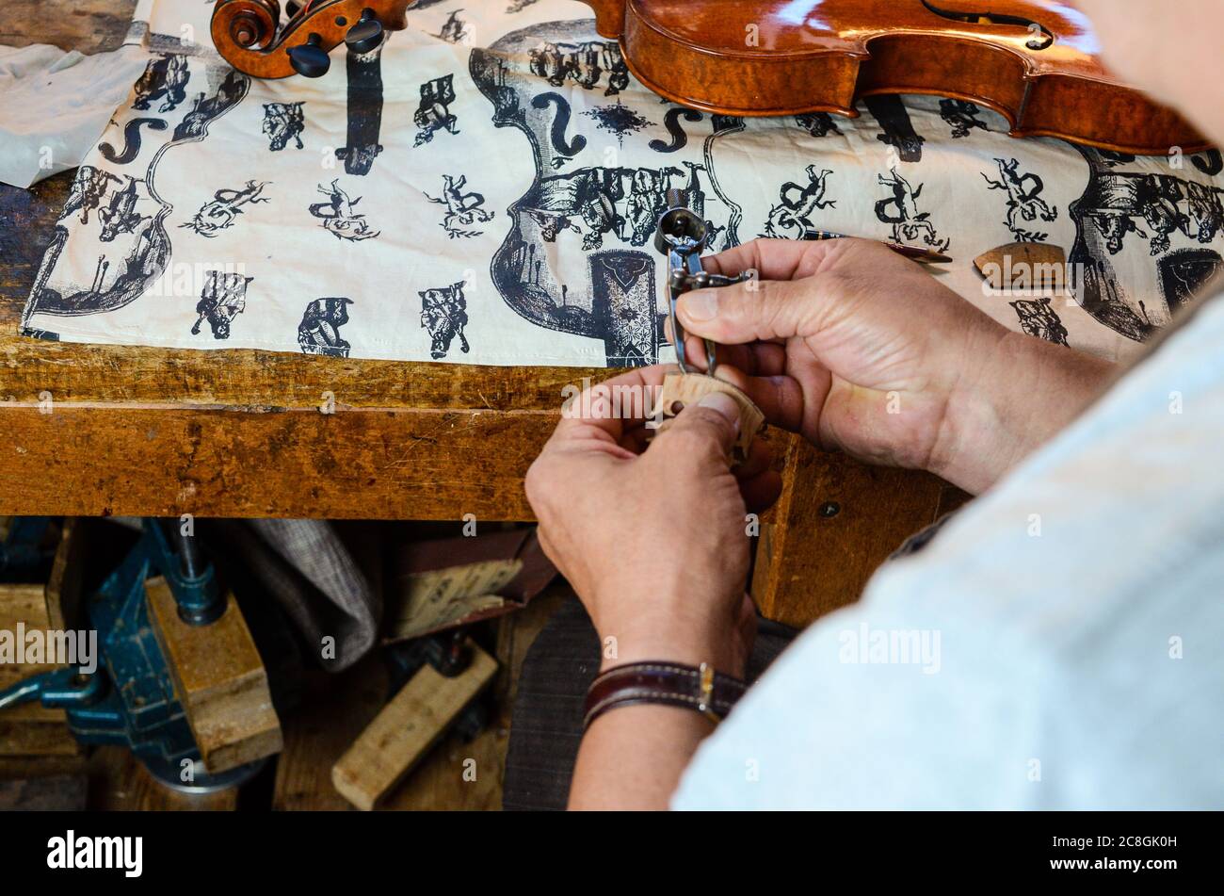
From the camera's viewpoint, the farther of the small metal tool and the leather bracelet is the small metal tool.
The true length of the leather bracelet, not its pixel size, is 65mm.
